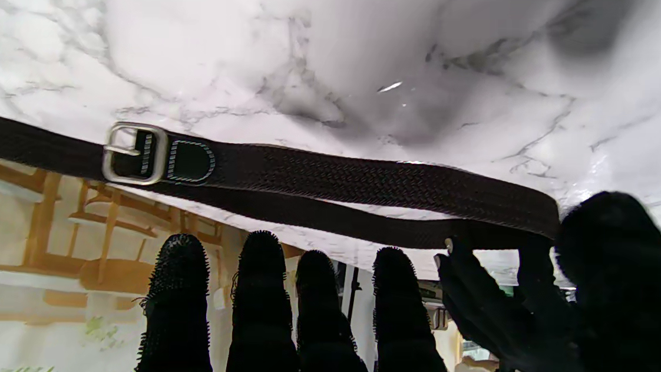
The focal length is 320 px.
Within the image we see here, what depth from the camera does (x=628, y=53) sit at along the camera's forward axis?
12.0cm

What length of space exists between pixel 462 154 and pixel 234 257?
2.414 feet

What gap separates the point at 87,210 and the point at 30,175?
9.0 cm

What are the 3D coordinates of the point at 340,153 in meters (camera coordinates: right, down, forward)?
(0.007, -0.023, 0.232)

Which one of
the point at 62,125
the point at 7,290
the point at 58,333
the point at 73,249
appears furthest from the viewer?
the point at 73,249

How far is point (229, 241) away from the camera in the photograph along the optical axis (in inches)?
32.54

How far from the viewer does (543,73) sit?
5.38 inches

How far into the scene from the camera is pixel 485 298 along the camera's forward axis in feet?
0.80

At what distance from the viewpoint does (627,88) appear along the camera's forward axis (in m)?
0.14

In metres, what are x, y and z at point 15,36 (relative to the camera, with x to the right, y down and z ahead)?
(-0.155, -0.074, 0.158)

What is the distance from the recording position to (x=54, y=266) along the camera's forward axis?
46.7cm

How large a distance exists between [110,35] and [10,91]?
125 mm

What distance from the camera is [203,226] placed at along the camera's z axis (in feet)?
2.46

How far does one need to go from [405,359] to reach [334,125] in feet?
0.45

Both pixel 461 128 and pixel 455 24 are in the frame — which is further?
pixel 461 128

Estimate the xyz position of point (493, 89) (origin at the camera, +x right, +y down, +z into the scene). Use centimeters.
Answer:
(7.5, -4.4, 14.9)

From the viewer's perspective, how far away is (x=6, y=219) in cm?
42.8

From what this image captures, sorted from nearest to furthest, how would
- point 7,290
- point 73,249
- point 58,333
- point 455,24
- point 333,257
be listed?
point 455,24, point 7,290, point 58,333, point 73,249, point 333,257

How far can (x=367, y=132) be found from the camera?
20.0cm

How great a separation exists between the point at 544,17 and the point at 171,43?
5.97 inches

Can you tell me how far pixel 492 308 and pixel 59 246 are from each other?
0.58 metres

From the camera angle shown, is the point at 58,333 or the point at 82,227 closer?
the point at 58,333

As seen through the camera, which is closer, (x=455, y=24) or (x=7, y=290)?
(x=455, y=24)
